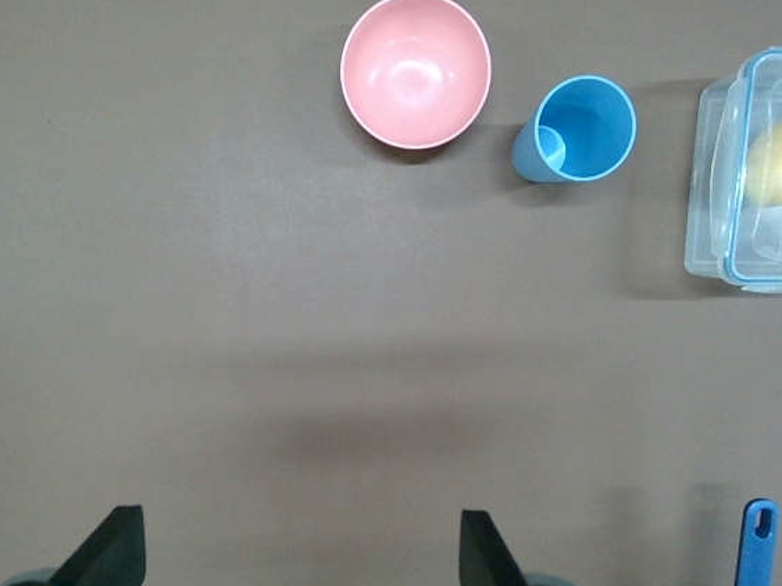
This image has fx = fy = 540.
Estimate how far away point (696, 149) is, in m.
0.54
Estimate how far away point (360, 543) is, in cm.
58.7
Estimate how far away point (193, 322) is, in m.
0.56
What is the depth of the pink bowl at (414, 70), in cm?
48.6
